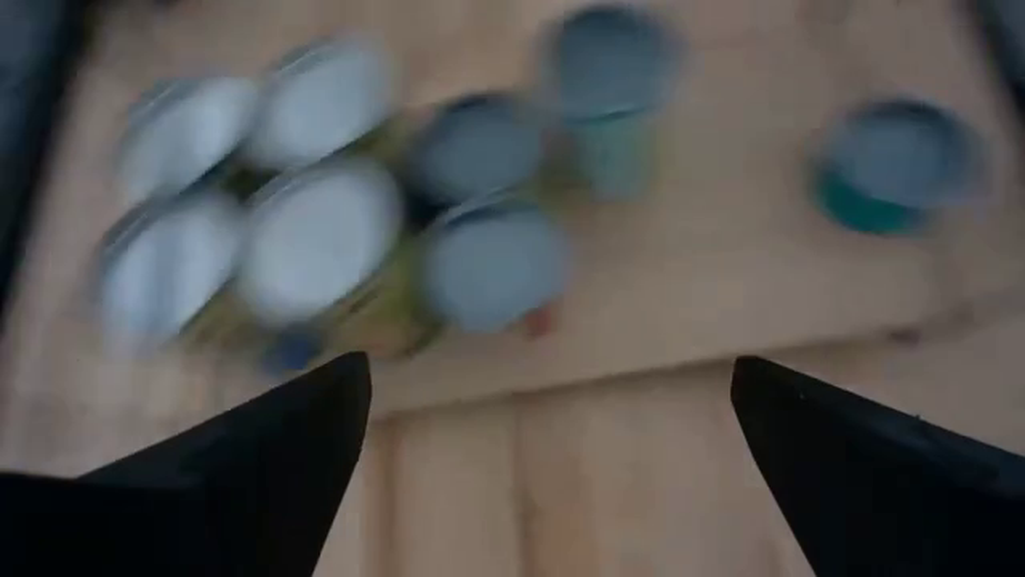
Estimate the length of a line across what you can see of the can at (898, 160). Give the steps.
True span ~ 6.9 cm
Edge pixels: (898, 100), (898, 233)
Span in the image = 233 - 100 = 133 px
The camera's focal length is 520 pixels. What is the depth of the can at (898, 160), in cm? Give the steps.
Depth = focal length * true span / span in the image = 520 * 6.9 / 133 = 27.0 cm
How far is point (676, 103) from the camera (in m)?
0.33
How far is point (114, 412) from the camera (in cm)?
35.5
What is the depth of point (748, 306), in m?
0.29
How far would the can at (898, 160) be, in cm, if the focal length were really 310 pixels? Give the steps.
Depth = focal length * true span / span in the image = 310 * 6.9 / 133 = 16.1 cm
